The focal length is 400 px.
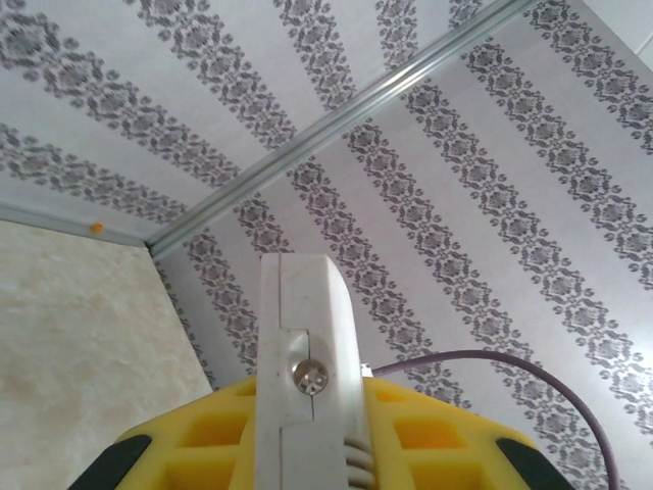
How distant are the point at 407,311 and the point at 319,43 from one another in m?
0.468

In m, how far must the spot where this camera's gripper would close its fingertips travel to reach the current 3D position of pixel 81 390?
0.489

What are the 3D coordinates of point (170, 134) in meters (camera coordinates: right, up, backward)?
(-0.226, 0.173, -0.607)

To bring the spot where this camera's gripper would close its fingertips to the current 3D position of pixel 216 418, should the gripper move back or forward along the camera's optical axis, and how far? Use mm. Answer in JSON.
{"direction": "back", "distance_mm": 23}

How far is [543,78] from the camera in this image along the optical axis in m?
0.720

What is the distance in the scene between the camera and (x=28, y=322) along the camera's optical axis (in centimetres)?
45.9

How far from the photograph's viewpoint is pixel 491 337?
68.3 centimetres

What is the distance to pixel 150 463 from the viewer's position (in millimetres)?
56

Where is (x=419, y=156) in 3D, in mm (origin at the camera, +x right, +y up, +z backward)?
(189, 173, -756)

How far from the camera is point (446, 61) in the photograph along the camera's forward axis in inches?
30.15

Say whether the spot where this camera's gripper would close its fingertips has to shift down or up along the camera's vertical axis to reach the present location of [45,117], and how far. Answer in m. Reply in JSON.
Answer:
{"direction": "up", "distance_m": 0.189}

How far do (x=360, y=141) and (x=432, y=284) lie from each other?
0.307 m

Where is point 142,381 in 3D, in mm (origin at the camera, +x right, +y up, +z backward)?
(-253, -189, -568)

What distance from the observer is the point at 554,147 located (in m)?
0.699

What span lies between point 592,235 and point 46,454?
2.655 feet

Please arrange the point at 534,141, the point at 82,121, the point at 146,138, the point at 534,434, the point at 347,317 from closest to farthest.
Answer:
1. the point at 347,317
2. the point at 82,121
3. the point at 146,138
4. the point at 534,434
5. the point at 534,141

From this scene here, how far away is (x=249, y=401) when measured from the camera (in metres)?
0.076

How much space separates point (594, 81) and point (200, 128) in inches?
26.84

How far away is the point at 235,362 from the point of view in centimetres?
78.6

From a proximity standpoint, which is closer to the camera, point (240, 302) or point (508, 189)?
point (508, 189)

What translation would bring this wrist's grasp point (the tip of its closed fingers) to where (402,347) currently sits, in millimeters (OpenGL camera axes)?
(147, -143, -623)

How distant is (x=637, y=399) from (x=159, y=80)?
841 mm

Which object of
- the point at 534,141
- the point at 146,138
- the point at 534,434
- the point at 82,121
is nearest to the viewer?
the point at 82,121

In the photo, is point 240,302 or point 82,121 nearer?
point 82,121

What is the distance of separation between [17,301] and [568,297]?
79.1 centimetres

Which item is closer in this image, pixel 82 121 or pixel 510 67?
pixel 82 121

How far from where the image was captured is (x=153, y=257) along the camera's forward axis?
0.846 metres
